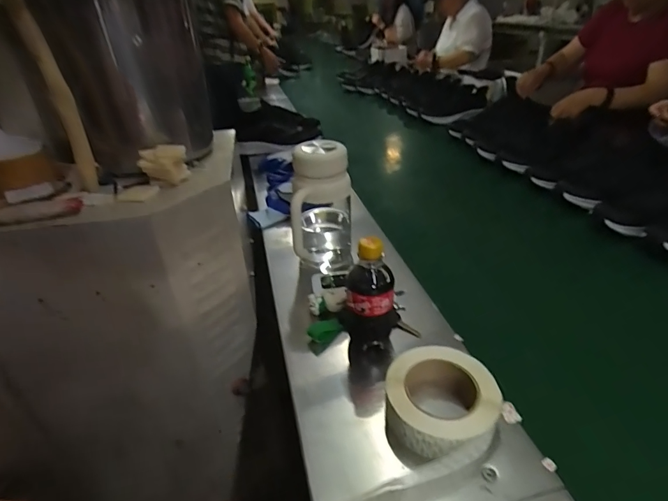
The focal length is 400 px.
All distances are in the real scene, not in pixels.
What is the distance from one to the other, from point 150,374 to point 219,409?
15.5cm

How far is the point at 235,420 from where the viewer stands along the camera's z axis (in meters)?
0.80

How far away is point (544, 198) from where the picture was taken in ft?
3.13

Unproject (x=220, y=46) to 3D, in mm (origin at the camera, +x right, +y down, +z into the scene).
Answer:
(-669, -1207, 2362)

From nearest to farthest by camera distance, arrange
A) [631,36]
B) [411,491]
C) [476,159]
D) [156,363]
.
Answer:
1. [411,491]
2. [156,363]
3. [476,159]
4. [631,36]

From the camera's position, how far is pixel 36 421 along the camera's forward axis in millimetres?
693

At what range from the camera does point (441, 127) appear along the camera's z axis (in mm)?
1433

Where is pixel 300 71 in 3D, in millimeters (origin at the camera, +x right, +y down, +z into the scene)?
(-227, -1208, 2696)

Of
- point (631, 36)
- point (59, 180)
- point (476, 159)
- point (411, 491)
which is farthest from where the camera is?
point (631, 36)

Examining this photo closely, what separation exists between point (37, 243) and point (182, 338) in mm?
255

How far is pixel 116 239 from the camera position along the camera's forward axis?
520 mm

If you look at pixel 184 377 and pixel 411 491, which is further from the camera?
pixel 184 377

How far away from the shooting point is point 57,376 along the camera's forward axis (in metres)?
0.66

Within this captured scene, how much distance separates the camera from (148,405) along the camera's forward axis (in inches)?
28.43

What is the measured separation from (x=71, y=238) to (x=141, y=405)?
1.180 ft

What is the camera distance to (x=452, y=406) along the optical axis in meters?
0.47

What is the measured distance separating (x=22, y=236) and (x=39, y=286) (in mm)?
83

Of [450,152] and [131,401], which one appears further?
[450,152]

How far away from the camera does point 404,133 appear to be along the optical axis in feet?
4.98

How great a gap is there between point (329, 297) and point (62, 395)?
0.49m

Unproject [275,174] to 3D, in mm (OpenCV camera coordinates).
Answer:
(-153, -197, 1040)

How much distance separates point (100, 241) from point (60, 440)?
0.43m

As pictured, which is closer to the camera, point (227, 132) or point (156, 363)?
point (156, 363)
